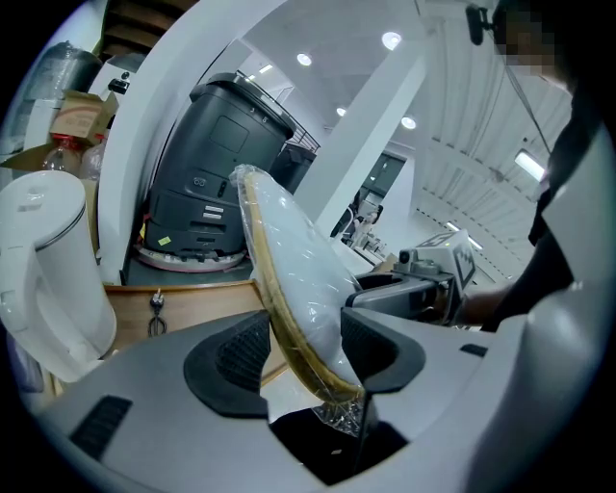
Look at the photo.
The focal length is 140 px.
1. how far away is point [420, 172] from the camera in this shot
2.35 m.
2. Point [408, 124] and point [367, 253]: which of them is farther from the lens?
Point [408, 124].
3. Where along the depth axis is point [353, 255], counting from the camera?
1.28 m.
4. Nearer to camera: point [354, 255], or point [412, 263]?
Point [412, 263].
5. How far from the camera would you say point [281, 176] is?
1.07 m.
